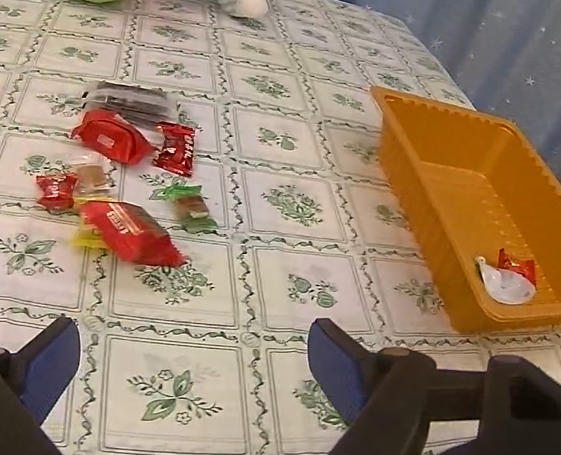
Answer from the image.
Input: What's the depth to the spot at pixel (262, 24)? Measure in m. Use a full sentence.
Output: The z-distance from the camera to the spot at pixel (262, 24) is 0.665 m.
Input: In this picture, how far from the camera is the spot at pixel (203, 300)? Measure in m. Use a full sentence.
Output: In this image, the depth of the spot at pixel (203, 300) is roughly 0.335 m.
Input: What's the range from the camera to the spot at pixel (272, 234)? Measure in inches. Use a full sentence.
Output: The spot at pixel (272, 234) sits 15.7 in from the camera.
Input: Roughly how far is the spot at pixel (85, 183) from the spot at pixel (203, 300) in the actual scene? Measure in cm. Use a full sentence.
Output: From the spot at pixel (85, 183) to the spot at pixel (203, 300) it is 12.2 cm.
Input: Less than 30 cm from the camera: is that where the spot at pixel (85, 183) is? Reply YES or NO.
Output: NO
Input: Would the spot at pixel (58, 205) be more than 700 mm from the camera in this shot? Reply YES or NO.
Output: NO
